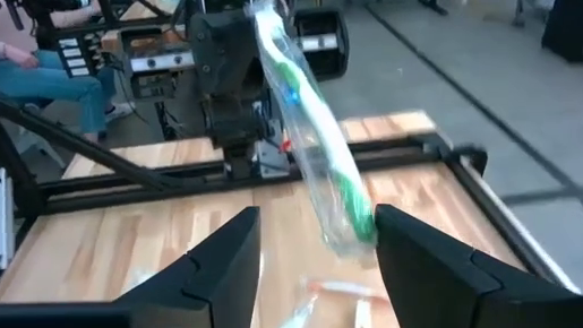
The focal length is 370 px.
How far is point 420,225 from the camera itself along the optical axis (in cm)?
9.2

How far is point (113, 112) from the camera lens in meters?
2.351

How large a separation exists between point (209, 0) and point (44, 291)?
18.01 inches

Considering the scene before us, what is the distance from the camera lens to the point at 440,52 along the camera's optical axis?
3.183 meters

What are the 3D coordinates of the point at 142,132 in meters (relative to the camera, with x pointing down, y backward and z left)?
(-0.190, -2.243, 0.911)

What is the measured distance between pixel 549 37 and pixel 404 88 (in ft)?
4.547

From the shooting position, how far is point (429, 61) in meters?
3.060

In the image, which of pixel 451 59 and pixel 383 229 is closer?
pixel 383 229

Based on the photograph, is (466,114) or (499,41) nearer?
(466,114)

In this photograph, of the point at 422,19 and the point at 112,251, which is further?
the point at 422,19

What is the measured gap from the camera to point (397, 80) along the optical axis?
2.824 meters

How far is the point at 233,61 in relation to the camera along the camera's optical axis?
0.885 feet

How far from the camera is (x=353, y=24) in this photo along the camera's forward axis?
13.086 feet

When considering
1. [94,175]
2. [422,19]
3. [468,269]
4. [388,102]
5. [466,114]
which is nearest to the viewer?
[468,269]

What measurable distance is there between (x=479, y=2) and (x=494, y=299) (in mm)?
5064

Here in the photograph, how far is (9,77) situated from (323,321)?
1.879 meters

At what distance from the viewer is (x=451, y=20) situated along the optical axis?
3.841 metres

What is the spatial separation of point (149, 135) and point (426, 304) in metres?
2.314

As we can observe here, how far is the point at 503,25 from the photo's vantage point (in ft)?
11.891

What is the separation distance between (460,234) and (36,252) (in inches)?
25.05

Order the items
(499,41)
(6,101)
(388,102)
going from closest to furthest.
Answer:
(6,101) → (388,102) → (499,41)

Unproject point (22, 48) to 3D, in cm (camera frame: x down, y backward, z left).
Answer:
(-53.4, -167.2, 124.0)

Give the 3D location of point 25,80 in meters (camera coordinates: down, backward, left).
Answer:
(-0.381, -1.666, 1.219)
